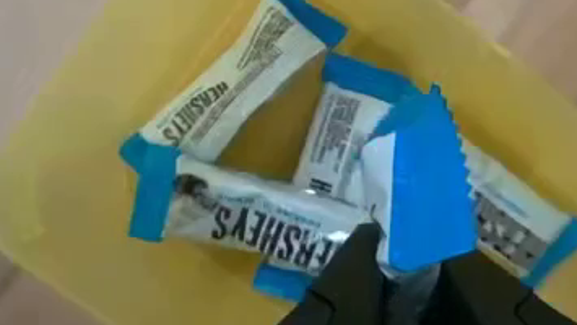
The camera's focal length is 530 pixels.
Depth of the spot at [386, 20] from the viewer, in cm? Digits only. 20.4
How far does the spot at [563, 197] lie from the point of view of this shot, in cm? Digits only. 20.4
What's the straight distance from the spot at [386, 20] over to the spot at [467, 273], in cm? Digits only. 14.6
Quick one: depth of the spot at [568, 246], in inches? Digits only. 7.5
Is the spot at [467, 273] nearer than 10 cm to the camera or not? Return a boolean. true
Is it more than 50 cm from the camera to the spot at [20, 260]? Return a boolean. false
